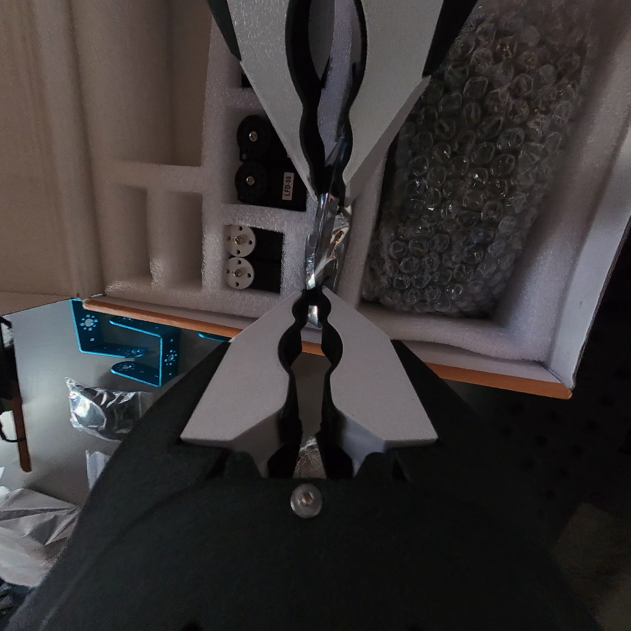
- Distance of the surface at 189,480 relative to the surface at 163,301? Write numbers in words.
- One hundred forty-eight millimetres
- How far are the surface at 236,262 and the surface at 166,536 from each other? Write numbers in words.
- One hundred forty-two millimetres
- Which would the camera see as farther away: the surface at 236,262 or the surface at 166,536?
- The surface at 236,262
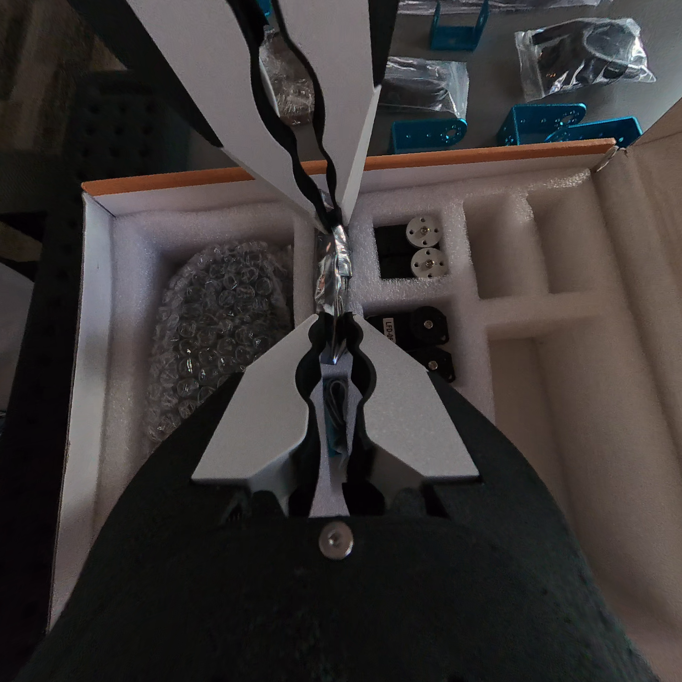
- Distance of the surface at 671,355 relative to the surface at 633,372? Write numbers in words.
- Seventeen millimetres
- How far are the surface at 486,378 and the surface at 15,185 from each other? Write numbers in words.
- Five hundred sixty-five millimetres
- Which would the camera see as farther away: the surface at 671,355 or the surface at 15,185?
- The surface at 15,185
